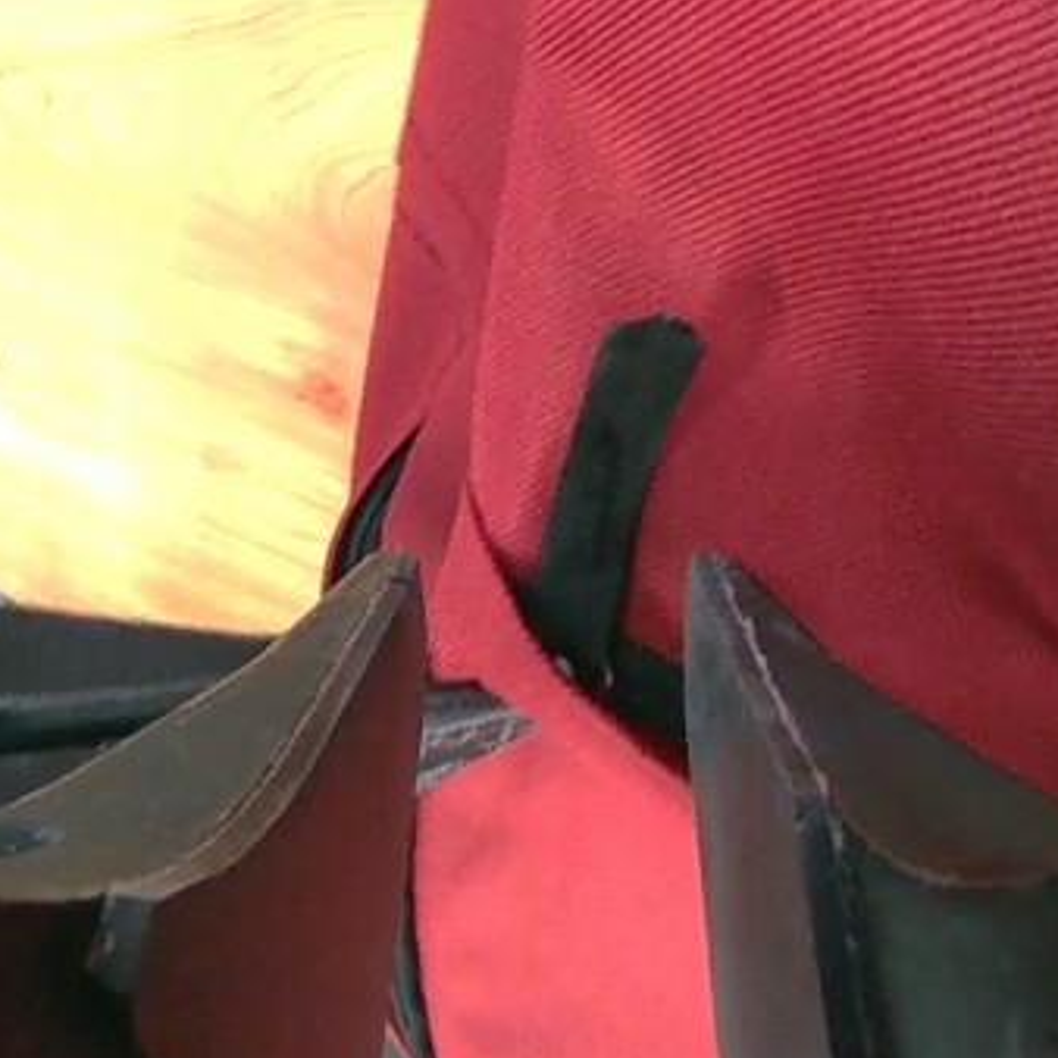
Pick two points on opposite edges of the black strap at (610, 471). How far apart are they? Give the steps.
Real size ≈ 4.5 cm
Edge pixels: (598, 695), (618, 326)
Size in pixels = sqrt((618 - 598)^2 + (695 - 326)^2) = 370 px
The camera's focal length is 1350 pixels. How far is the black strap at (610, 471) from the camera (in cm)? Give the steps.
Distance from the camera = focal length * real size / size in pixels = 1350 * 4.5 / 370 = 16.4 cm
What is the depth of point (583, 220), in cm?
15.2
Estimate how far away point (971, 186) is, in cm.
12.4
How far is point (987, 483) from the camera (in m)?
0.135
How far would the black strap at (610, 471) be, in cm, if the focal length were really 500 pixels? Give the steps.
Distance from the camera = focal length * real size / size in pixels = 500 * 4.5 / 370 = 6.1 cm
